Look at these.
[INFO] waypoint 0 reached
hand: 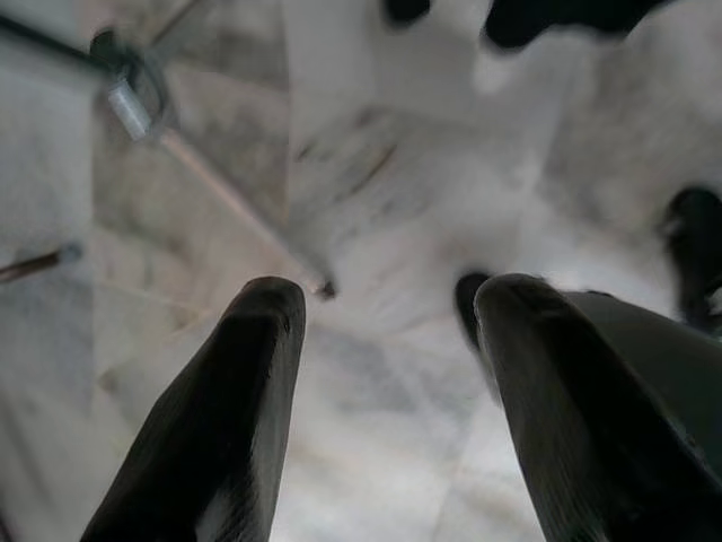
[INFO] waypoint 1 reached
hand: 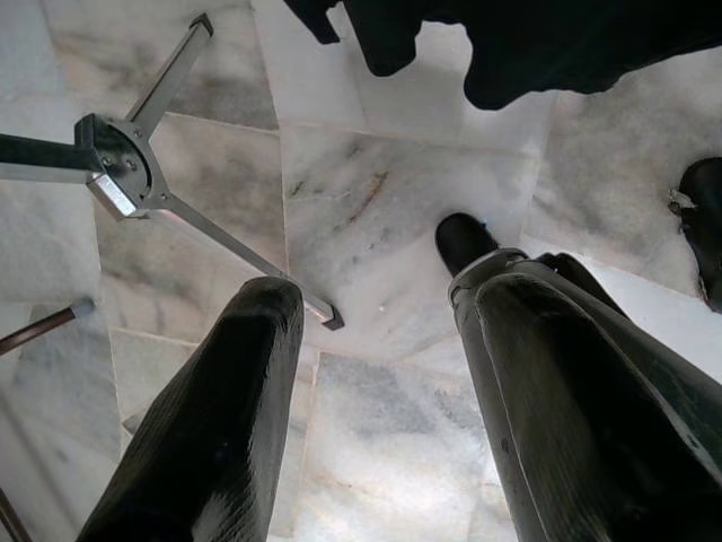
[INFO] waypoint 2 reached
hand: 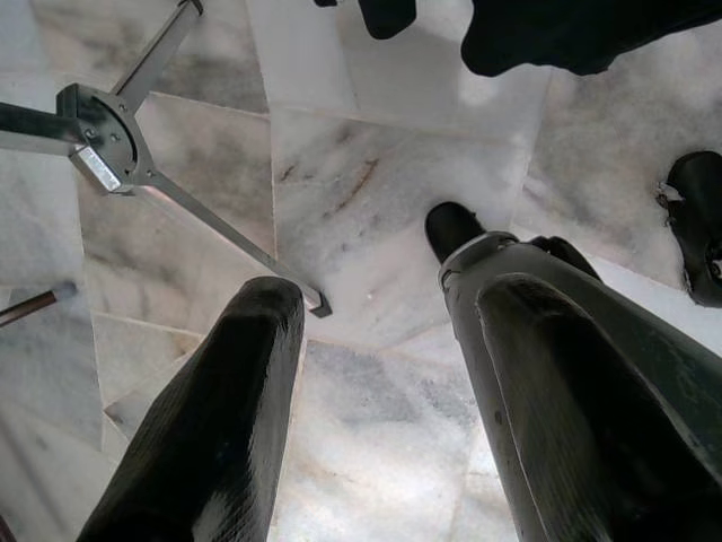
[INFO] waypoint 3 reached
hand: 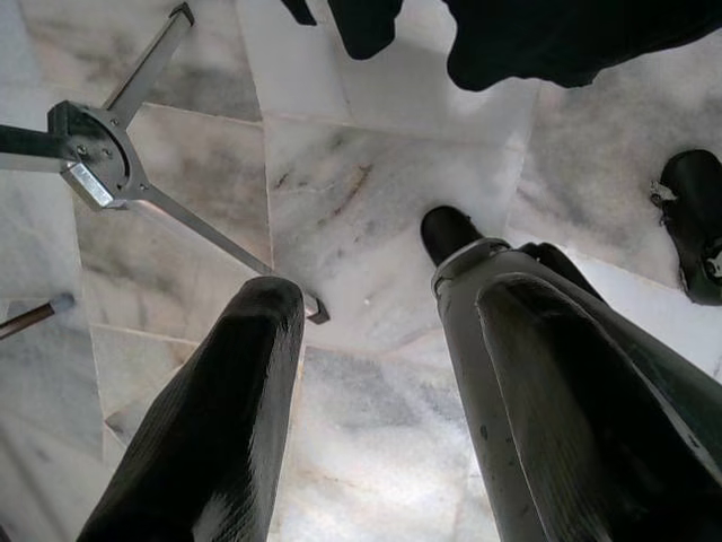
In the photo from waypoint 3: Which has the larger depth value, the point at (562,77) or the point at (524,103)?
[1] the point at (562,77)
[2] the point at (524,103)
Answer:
2
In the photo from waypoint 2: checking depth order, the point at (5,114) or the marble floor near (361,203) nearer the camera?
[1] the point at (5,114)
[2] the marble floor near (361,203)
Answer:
1
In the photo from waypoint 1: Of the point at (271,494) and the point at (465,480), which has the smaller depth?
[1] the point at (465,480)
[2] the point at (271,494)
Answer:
2
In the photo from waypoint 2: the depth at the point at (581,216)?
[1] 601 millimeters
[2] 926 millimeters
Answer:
1
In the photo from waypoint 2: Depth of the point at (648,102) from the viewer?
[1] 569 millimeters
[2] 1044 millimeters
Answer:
1
